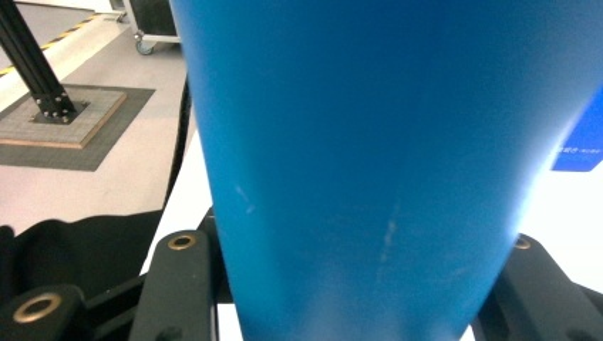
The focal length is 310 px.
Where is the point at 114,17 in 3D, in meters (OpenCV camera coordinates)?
(-1.434, -1.174, 2.358)

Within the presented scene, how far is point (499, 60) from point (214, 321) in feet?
0.203

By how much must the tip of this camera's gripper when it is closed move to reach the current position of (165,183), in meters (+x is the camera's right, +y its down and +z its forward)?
(-0.511, 0.045, 1.033)

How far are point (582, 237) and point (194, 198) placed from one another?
0.304 meters

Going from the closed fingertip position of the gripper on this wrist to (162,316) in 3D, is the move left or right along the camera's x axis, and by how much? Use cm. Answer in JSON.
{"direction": "left", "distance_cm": 3.4}

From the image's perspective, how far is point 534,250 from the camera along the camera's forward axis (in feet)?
0.246

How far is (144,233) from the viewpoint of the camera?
342mm

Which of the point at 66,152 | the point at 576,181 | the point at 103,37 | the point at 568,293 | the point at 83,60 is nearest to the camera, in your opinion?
the point at 568,293

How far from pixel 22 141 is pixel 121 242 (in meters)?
1.327

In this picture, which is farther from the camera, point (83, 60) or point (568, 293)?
point (83, 60)

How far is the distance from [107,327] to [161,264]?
0.051 feet

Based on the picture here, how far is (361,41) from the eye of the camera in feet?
0.110

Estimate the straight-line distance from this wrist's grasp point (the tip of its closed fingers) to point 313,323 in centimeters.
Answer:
5.6

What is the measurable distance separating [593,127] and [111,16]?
2.954 m

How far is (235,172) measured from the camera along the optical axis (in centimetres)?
4.8

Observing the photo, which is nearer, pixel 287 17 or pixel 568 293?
pixel 287 17

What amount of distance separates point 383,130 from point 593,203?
0.329 m

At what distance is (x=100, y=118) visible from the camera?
4.508ft

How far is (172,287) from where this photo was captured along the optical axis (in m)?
0.063

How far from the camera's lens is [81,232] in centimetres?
33.7

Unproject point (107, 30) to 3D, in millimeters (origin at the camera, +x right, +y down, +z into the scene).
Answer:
(-1370, -989, 2170)

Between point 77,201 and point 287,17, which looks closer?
point 287,17

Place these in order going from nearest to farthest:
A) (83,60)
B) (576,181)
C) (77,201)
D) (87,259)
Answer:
(576,181), (87,259), (77,201), (83,60)

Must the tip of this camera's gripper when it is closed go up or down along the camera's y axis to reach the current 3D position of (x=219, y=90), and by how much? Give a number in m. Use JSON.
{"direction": "up", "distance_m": 0.017}

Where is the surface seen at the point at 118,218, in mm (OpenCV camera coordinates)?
(-213, 56, 359)

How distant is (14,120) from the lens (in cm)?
134.1

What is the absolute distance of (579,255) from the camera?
22.4 cm
